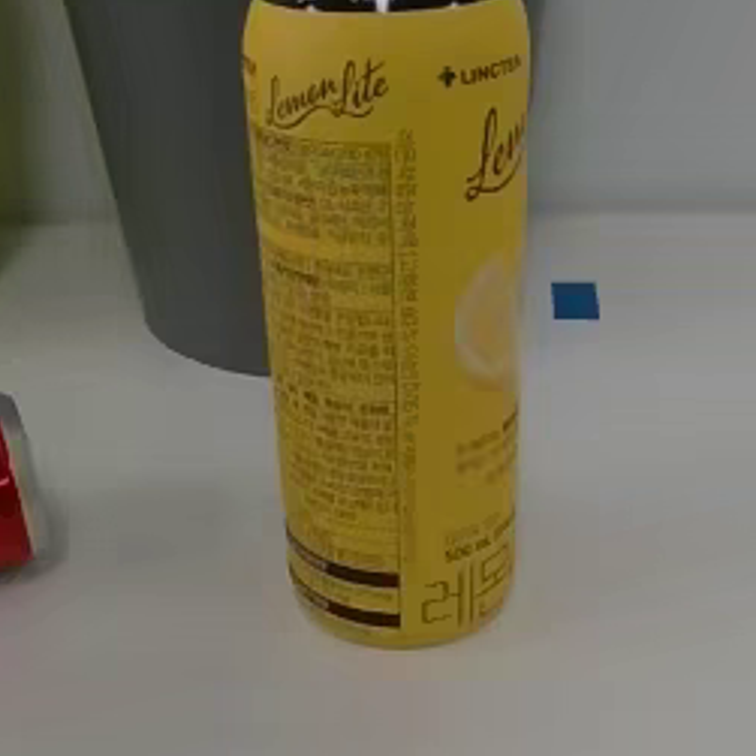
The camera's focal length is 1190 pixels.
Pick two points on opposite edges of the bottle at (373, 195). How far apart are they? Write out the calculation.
Physical span: about 5.9 cm
Opposite edges: (257, 195), (522, 195)
Apparent span = 522 - 257 = 265 px
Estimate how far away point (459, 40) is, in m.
0.234
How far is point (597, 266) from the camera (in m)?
0.529
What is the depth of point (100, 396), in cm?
44.7
